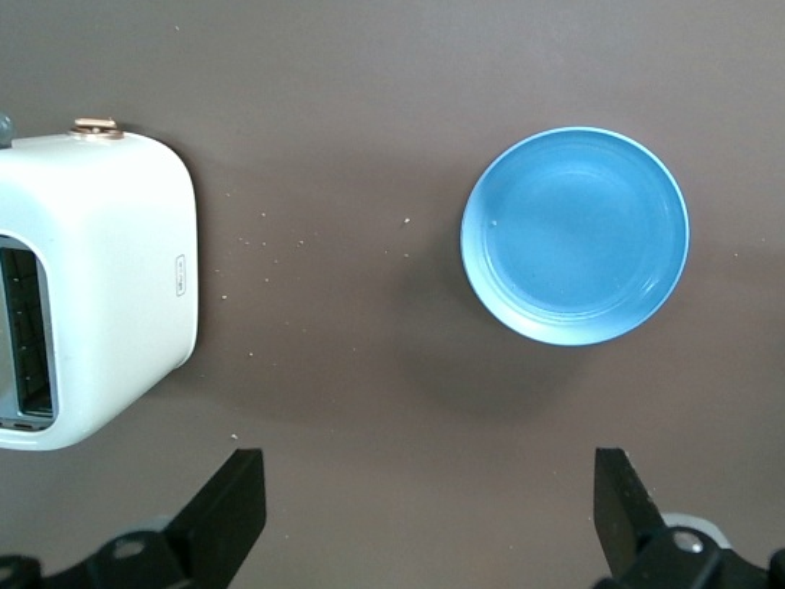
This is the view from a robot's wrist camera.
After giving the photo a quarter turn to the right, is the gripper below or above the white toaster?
below
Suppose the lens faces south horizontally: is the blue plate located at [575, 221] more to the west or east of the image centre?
west
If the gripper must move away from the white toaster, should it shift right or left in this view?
right
